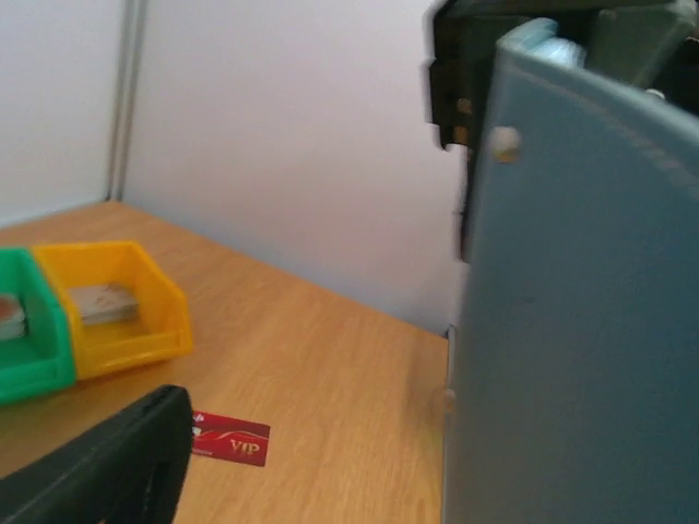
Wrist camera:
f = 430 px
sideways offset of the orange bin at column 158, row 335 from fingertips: Left: 21.3 cm.
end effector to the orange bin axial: 31.3 cm.
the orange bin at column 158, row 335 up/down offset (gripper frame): Down: 21.0 cm.
